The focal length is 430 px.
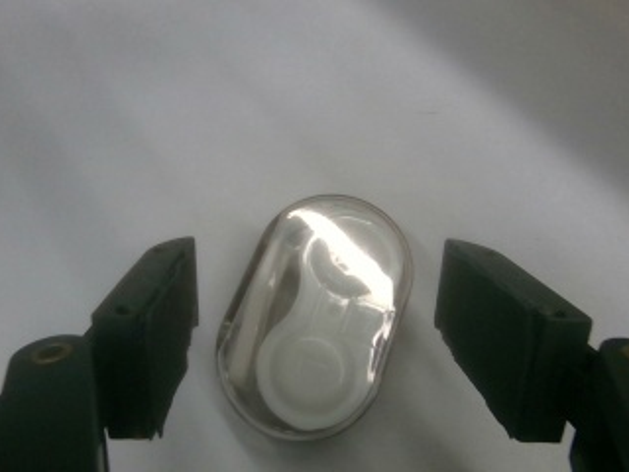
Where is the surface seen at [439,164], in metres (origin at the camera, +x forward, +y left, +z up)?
(0.141, -0.040, 0.023)

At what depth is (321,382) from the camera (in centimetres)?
9.6

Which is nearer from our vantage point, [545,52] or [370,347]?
[370,347]

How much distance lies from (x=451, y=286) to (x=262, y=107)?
9.2 centimetres

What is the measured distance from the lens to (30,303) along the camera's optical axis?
121mm

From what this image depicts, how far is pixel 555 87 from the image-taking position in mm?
154

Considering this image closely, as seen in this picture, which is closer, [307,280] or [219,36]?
[307,280]

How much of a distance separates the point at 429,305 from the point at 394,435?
0.036 m

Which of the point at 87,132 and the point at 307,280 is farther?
the point at 87,132

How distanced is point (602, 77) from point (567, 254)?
0.070 meters

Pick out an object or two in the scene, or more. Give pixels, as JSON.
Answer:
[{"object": "clear oval case", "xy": [313, 315]}]

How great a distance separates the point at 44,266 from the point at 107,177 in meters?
0.035

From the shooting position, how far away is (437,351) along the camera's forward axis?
0.388ft

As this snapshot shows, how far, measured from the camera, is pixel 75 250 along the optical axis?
12.8 cm

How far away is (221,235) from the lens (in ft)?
0.427

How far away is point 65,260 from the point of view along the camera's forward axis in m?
0.126

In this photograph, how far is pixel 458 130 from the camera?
146 millimetres

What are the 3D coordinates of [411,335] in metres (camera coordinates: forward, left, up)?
(0.120, -0.026, -0.027)
